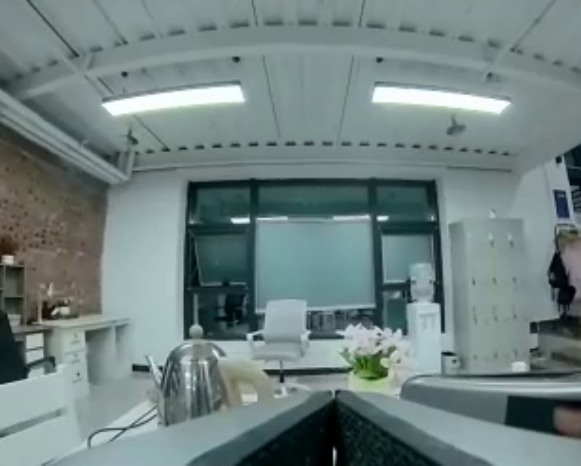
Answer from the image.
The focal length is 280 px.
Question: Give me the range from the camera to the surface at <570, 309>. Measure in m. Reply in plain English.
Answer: The surface at <570, 309> sits 2.69 m from the camera.

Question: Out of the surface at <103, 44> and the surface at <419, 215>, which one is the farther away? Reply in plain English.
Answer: Measured from the camera, the farther of the surface at <103, 44> and the surface at <419, 215> is the surface at <419, 215>.

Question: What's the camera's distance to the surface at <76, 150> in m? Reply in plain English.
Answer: The surface at <76, 150> has a depth from the camera of 2.69 m.

